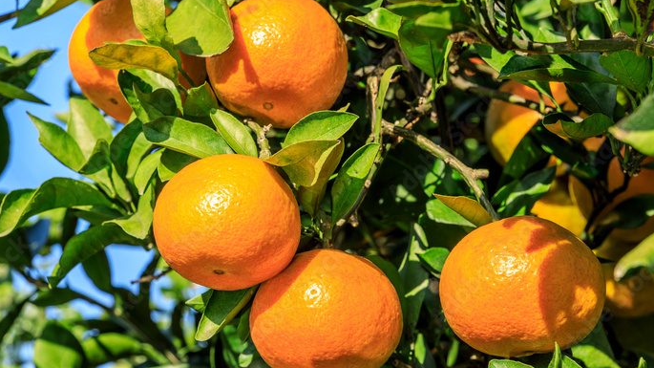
Q1. Tell me the distance between the camera and the ripe orange seen at (x=522, y=287). (Unit: m) No need to be exact.
A1. 0.42

Q2. Guess how far the brown branch seen at (x=448, y=161) is from the lens. (Unit: m) No need to be exact.
A2. 0.46

Q3. Say the depth of the point at (x=634, y=287). (Unit: m) No need to be exact.
A3. 0.54

Q4. Range to the point at (x=294, y=297)? (Unit: m) No need to be exact.
A4. 0.43

Q5. From this vantage point, how far off is the point at (x=251, y=46)? (Unit: m) No need to be exact.
A5. 0.46

